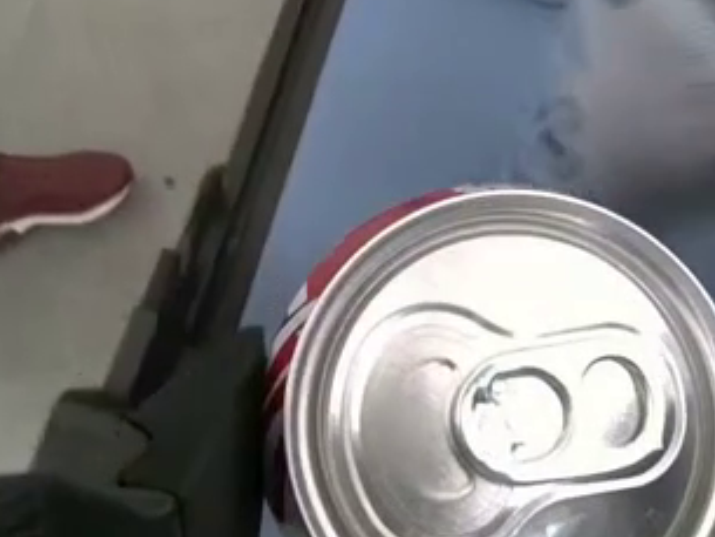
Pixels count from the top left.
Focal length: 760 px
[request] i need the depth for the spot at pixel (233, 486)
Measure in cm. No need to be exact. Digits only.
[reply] 8
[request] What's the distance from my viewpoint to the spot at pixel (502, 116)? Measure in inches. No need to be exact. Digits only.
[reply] 10
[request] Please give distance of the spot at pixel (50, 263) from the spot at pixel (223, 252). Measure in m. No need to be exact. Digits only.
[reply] 0.85
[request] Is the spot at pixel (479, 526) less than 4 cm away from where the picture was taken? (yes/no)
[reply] no
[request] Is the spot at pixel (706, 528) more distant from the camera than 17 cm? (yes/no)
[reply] no
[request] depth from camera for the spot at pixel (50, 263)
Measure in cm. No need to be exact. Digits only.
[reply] 101
